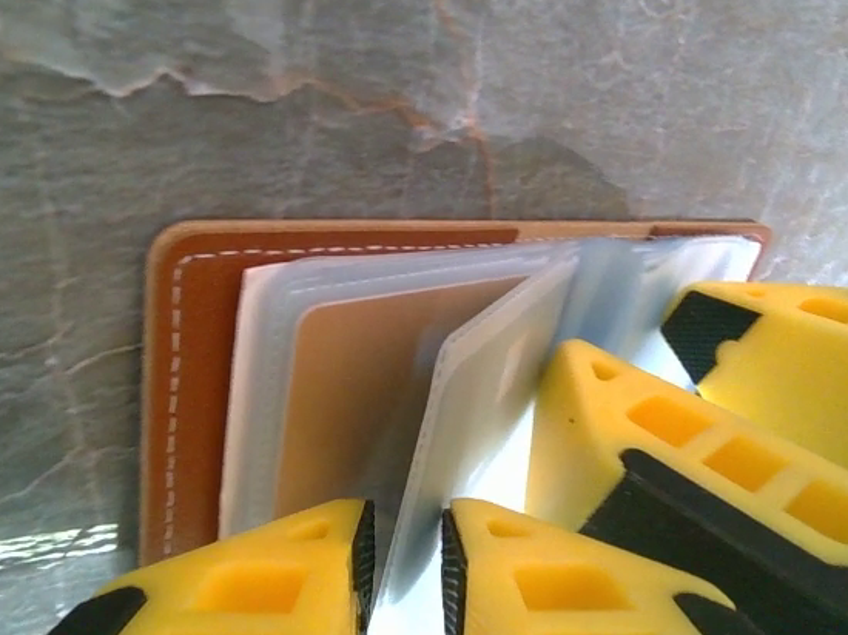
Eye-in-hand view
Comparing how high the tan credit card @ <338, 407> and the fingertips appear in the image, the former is higher.
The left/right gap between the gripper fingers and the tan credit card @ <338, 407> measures 1.0 cm left.
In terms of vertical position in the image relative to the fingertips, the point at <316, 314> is further up.
